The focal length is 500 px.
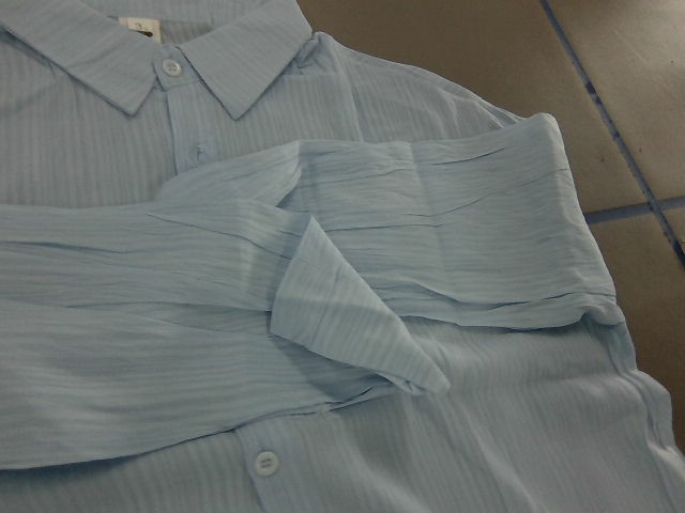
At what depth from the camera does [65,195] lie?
278 millimetres

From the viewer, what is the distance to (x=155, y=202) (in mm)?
283

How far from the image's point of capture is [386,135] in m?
0.372

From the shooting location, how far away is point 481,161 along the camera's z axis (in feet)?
1.273

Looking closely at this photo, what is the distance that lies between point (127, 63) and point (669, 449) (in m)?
0.444

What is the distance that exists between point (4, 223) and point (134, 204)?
6.4 cm

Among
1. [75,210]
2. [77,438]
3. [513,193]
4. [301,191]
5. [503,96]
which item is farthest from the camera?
[503,96]

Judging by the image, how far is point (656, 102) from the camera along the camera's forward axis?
0.508 m

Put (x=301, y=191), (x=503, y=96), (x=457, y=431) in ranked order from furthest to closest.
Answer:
(x=503, y=96), (x=301, y=191), (x=457, y=431)

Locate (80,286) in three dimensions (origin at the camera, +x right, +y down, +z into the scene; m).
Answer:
(-0.134, 0.014, 0.255)

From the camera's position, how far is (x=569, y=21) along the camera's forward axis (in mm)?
514

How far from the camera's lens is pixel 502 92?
0.435 metres

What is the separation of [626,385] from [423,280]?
162mm

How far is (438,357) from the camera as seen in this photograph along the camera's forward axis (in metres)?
0.304

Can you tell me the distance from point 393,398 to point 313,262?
0.092 m

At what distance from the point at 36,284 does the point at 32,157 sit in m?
0.079

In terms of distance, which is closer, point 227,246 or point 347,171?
point 227,246

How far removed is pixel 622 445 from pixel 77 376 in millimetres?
329

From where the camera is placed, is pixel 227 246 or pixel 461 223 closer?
pixel 227 246

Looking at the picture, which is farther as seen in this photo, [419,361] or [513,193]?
[513,193]

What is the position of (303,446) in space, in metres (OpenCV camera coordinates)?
(-0.021, 0.099, 0.263)

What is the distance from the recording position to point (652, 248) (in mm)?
418

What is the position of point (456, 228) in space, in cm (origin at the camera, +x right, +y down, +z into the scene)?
(8.1, -2.2, 35.4)
